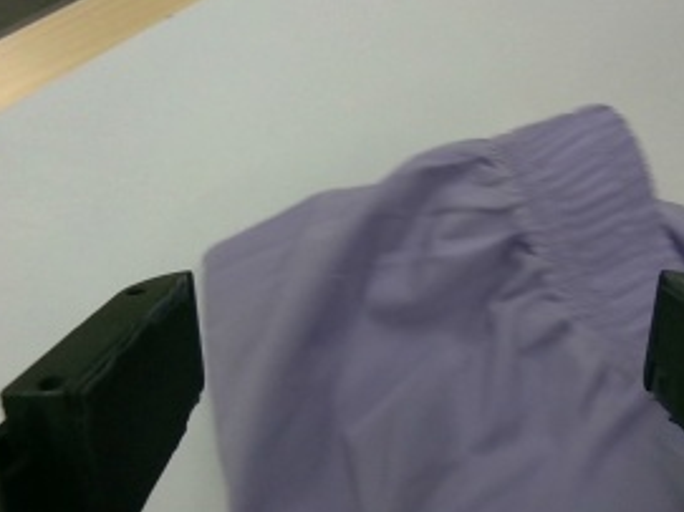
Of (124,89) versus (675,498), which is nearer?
(675,498)

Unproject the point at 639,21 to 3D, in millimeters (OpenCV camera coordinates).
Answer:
(158, -125, 279)

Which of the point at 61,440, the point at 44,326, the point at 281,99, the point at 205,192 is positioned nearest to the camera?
the point at 61,440

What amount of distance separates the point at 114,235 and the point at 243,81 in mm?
104

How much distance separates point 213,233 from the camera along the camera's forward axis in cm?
23.6

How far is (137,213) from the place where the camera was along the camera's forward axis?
0.248 metres

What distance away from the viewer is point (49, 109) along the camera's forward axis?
0.960 ft

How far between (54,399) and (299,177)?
0.628 ft

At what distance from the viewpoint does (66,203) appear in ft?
0.840

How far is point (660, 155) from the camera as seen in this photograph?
0.231m

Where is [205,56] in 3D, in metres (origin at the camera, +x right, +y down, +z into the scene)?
(-0.073, -0.108, 0.302)

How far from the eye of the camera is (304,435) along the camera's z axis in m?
0.172

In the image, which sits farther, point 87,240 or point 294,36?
point 294,36

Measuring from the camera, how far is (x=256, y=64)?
293mm

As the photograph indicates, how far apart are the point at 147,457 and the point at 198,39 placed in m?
0.281

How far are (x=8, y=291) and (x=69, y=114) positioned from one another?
103 millimetres

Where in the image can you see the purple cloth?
(450, 336)

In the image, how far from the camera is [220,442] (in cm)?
18.0
